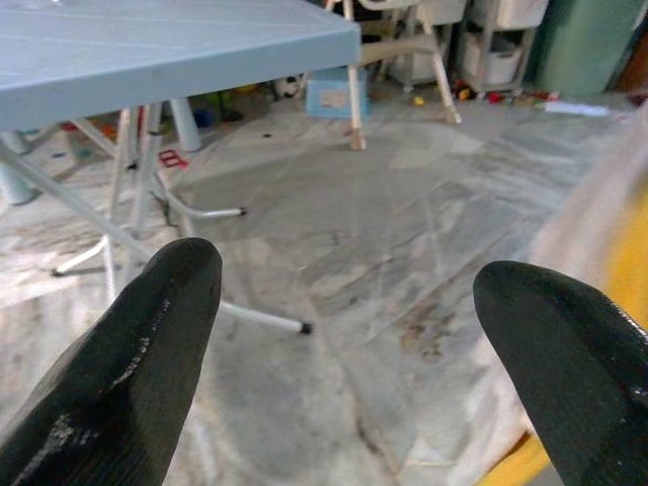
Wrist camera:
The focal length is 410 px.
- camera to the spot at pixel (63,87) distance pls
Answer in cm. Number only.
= 43.2
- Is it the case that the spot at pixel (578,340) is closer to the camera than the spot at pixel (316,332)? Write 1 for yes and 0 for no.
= 1
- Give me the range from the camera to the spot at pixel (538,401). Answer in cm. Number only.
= 8.0
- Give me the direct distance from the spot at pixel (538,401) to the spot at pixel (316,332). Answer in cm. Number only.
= 98.5
